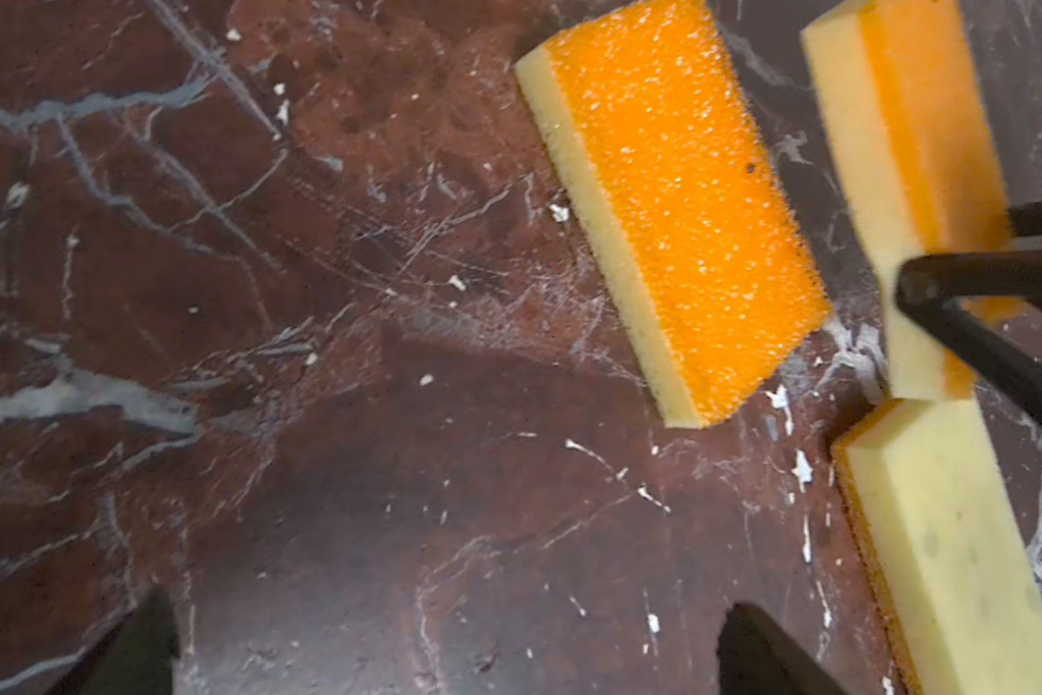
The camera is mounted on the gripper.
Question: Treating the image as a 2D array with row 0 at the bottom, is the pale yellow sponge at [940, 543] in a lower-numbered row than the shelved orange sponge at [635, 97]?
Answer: yes

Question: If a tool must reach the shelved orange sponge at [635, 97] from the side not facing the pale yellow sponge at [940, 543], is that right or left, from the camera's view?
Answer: left

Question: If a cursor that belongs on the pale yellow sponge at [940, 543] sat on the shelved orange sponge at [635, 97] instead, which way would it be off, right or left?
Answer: left

